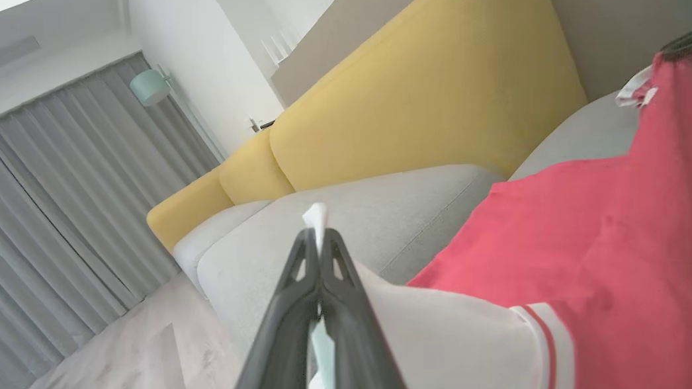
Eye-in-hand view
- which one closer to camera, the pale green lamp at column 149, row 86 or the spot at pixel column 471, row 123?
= spot at pixel column 471, row 123
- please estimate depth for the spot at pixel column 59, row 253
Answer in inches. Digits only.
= 100.7
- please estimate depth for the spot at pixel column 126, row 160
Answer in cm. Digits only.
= 291.3
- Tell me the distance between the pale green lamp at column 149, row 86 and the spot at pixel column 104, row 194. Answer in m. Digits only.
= 1.096
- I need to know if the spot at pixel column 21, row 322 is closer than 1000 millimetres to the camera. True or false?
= False.
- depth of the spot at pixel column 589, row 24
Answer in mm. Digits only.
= 703
